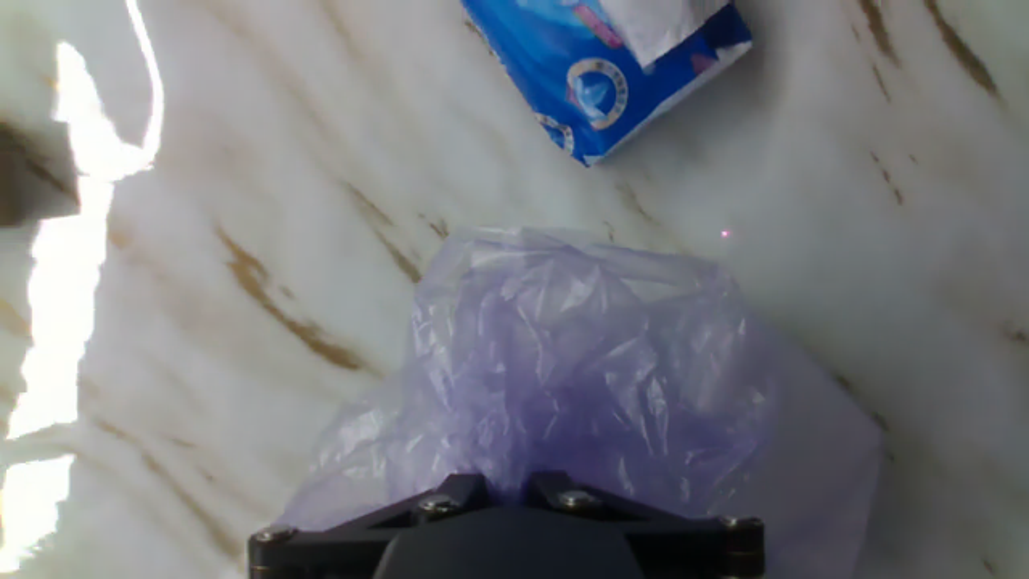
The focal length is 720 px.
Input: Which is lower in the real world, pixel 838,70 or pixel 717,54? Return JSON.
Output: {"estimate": "pixel 838,70"}
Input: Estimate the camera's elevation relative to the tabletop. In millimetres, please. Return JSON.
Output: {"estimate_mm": 375}
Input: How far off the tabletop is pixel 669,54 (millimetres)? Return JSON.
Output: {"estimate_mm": 48}
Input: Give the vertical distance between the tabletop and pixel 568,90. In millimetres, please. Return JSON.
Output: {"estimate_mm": 43}
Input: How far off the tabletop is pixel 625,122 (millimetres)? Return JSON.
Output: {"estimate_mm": 43}
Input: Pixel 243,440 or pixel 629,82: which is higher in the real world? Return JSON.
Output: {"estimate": "pixel 629,82"}
